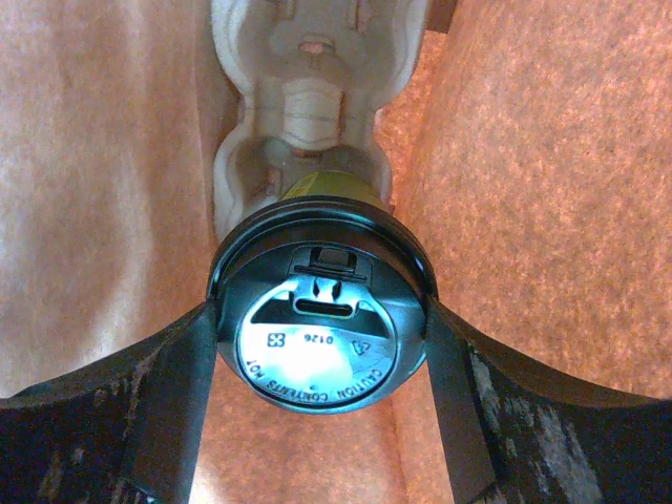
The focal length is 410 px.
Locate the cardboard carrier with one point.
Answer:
(305, 95)

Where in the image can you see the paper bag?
(525, 211)

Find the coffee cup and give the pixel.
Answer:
(315, 352)

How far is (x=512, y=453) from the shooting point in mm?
30
